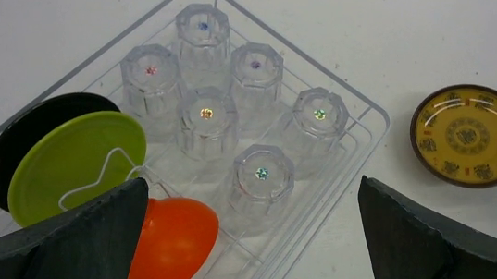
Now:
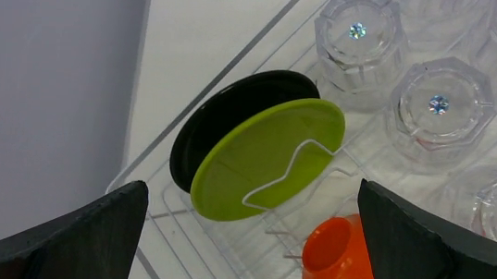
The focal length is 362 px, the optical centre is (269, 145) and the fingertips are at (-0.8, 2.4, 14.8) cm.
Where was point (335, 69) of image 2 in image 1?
[137, 96]
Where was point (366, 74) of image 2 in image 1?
[159, 99]
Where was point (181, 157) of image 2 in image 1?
out of view
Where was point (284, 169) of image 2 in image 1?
[97, 174]
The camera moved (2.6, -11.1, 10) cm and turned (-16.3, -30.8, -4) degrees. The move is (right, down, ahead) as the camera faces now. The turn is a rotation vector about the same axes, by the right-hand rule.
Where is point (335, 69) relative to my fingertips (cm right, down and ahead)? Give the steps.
In image 1: (137, 96)
Lens distortion: small
Corrected for the turn = (137, 96) rotated by (16.3, 30.8, 4) degrees = (344, -17)
Shift in y = -17 - 69 = -86 px
Pixels from centre = -17 - 145 = -162 px
Depth = (focal length * move down - pixels from centre * move ahead) / shift = (362 * (-11.1) - (-162) * 10) / (-86) = (-4018.2 - (-1620)) / (-86) = -2398.2 / (-86) = 27.9 cm
Right of the camera = (x - centre x) * depth / focal length = (335 - 269) * 27.9 / 362 = 5.1 cm
Down from the camera = (y - centre y) * depth / focal length = (69 - 145) * 27.9 / 362 = -5.9 cm
Offset = (right, down, depth) - fingertips = (5.1, -5.9, 27.9) - (-0.8, 2.4, 14.8) = (5.9, -8.3, 13.1) cm
Between the fingers? no
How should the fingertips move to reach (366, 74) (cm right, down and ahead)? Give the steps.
In image 1: (159, 99)
Lens distortion: small
Corrected for the turn = (159, 99) rotated by (16.3, 30.8, 4) degrees = (367, -15)
Shift in y = -15 - 74 = -89 px
Pixels from centre = -15 - 145 = -160 px
Depth = (focal length * move down - pixels from centre * move ahead) / shift = (362 * (-11.1) - (-160) * 10) / (-89) = (-4018.2 - (-1600)) / (-89) = -2418.2 / (-89) = 27.2 cm
Right of the camera = (x - centre x) * depth / focal length = (366 - 269) * 27.2 / 362 = 7.3 cm
Down from the camera = (y - centre y) * depth / focal length = (74 - 145) * 27.2 / 362 = -5.3 cm
Offset = (right, down, depth) - fingertips = (7.3, -5.3, 27.2) - (-0.8, 2.4, 14.8) = (8.1, -7.7, 12.4) cm
Between the fingers? no
